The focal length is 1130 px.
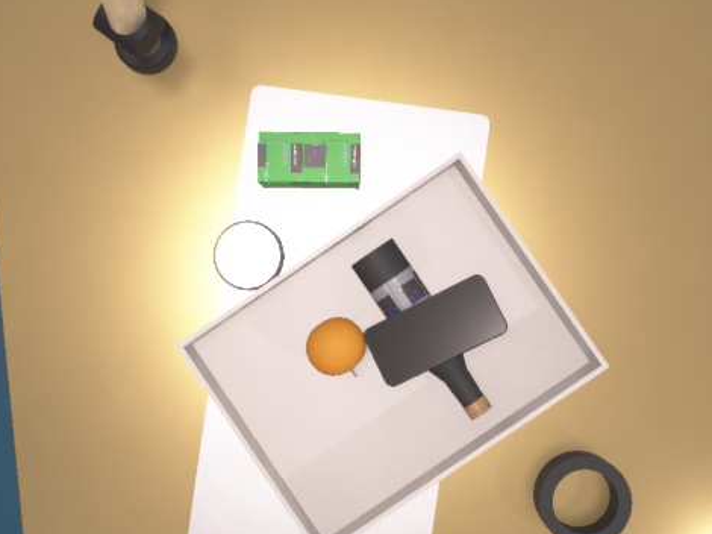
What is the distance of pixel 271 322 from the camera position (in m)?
1.379

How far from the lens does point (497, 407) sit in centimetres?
137.4

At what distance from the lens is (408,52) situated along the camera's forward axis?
1391 mm

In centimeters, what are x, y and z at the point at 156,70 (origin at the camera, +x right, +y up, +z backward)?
(-24.4, 24.0, -137.4)

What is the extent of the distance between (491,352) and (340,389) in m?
0.189

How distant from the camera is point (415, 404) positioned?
1.375m

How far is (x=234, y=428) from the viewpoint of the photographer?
1.304 metres

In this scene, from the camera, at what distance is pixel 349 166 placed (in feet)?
4.290

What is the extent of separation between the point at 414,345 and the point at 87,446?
0.428m

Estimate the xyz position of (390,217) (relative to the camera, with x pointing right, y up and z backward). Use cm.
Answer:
(4.1, 6.0, -138.1)

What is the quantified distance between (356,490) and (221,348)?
0.239m

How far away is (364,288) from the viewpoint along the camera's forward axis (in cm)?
137.9

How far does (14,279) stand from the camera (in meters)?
1.388

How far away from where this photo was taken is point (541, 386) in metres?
1.375

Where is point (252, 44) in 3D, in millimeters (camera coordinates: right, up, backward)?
(-128, 274, -1393)
